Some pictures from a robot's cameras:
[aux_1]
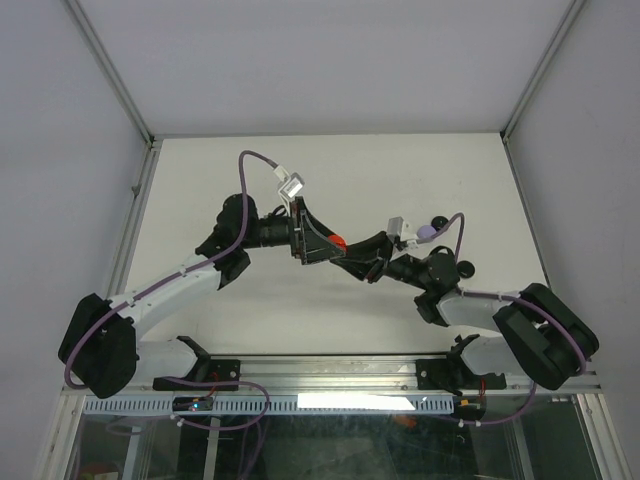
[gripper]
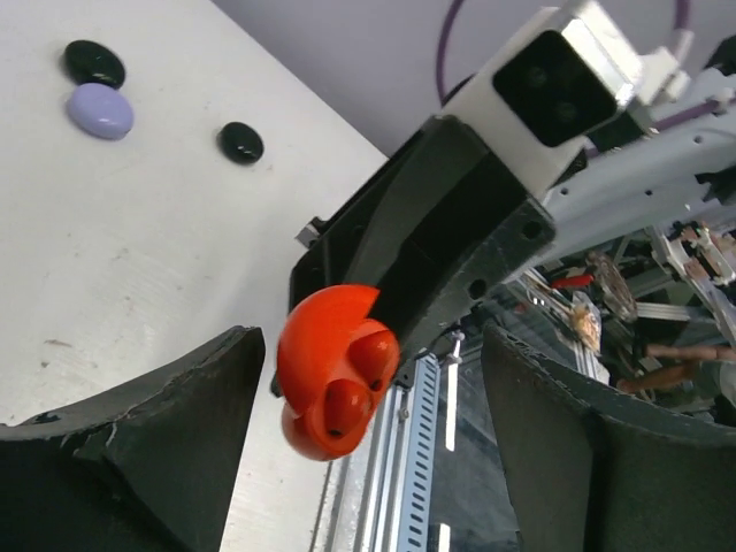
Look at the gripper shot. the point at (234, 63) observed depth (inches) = 22
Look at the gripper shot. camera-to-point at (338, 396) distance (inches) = 5
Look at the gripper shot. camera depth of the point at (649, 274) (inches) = 102
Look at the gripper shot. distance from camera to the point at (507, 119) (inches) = 7
